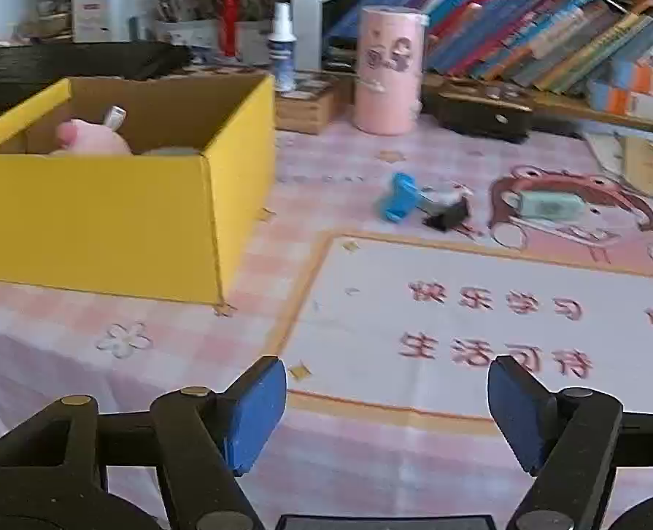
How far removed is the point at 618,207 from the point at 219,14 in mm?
771

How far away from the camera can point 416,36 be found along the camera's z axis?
61.0cm

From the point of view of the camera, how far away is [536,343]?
1.164ft

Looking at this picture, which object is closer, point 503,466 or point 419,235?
point 503,466

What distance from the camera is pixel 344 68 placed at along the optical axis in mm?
788

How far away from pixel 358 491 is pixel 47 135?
434 millimetres

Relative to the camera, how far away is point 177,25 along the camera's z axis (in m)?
0.920

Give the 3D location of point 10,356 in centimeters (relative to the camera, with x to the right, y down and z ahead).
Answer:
(-24.5, 7.3, 36.6)

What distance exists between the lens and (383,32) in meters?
0.607

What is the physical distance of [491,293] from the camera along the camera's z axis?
15.95 inches

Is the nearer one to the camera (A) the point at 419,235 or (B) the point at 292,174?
(A) the point at 419,235

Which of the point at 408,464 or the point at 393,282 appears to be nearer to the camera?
the point at 408,464

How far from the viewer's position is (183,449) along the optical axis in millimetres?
76

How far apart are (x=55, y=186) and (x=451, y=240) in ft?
1.067

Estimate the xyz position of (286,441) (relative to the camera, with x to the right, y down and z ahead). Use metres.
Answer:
(-0.025, 0.103, 0.307)

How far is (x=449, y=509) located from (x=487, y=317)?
0.144 meters

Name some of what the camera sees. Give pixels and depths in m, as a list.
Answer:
- pink cylinder [389, 71]: 0.629 m
- black binder clip [448, 214]: 0.477 m
- printed mat [550, 337]: 0.360 m
- pink checked tablecloth [39, 337]: 0.352 m

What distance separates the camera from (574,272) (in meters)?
0.426
